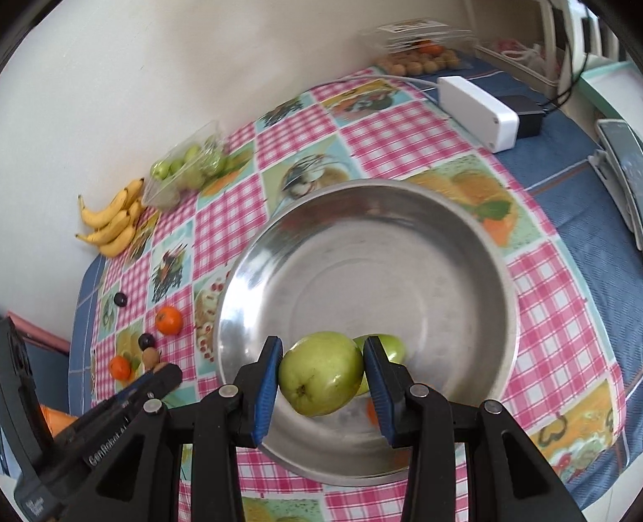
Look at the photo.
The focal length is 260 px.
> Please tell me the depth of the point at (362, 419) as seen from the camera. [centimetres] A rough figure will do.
Around 16 cm.
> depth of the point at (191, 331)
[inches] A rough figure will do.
Looks like 10 in.
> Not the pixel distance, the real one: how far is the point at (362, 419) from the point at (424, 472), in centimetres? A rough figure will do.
14 cm
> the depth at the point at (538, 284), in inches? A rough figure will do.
6 in or so.
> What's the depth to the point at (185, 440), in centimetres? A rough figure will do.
Its depth is about 6 cm.
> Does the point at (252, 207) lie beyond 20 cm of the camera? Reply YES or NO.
YES
